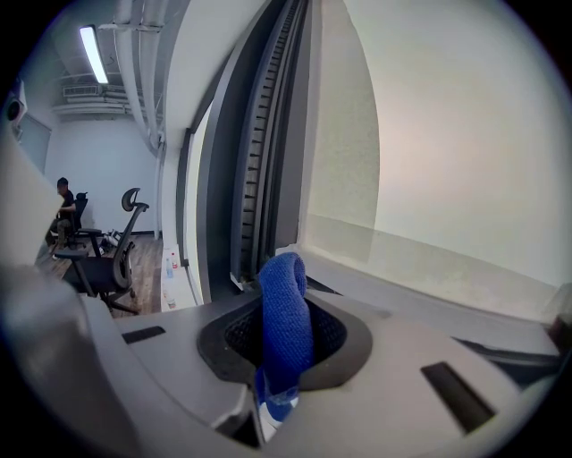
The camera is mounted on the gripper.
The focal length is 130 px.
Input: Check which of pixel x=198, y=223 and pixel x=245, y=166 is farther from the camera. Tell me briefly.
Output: That would be pixel x=198, y=223.
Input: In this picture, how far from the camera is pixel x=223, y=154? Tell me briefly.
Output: That's 13.2 cm.
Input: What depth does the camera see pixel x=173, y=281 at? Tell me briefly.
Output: 106.0 cm, roughly.
